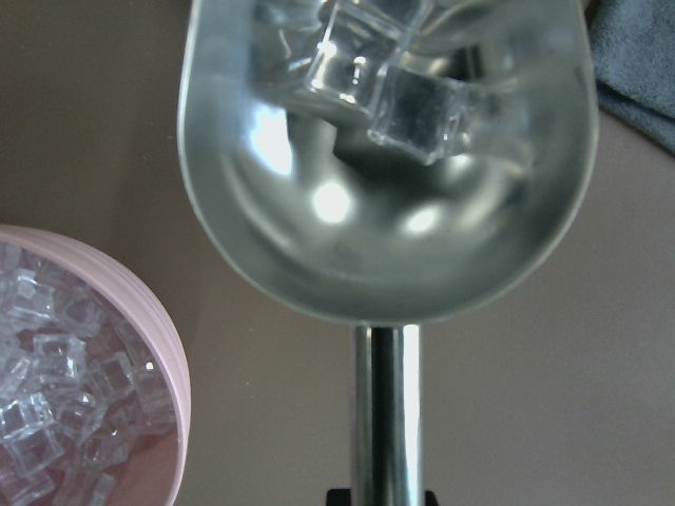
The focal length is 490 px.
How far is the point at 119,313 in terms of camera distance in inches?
10.26

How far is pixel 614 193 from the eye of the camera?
1.009 ft

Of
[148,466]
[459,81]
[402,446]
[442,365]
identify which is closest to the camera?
[402,446]

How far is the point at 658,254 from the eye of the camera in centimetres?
31.8

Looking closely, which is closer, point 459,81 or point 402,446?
point 402,446

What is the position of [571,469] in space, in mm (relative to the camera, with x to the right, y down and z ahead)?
(170, 160, 355)

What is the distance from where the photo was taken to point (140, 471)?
30.0 centimetres

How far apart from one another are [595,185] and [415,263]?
0.205 meters

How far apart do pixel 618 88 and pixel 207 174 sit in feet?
0.827

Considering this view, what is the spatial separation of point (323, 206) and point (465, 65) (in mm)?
64

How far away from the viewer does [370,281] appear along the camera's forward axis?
14.7 cm

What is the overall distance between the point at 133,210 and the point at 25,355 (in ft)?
0.332

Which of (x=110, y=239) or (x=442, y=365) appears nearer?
(x=110, y=239)

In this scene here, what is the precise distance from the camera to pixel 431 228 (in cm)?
16.5

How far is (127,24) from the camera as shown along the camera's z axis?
0.916 ft

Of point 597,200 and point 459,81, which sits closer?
point 459,81

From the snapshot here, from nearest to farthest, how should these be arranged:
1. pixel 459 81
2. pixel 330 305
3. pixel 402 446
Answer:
pixel 402 446
pixel 330 305
pixel 459 81

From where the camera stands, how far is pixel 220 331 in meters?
0.325

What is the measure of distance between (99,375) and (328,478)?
0.176 meters

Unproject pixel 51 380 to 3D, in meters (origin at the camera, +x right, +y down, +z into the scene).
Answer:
(-0.162, 0.072, 0.273)

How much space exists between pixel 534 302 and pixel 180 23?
279mm

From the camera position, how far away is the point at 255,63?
0.146 m

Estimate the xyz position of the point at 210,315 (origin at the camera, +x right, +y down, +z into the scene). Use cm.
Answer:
(-8.5, 4.3, 32.2)
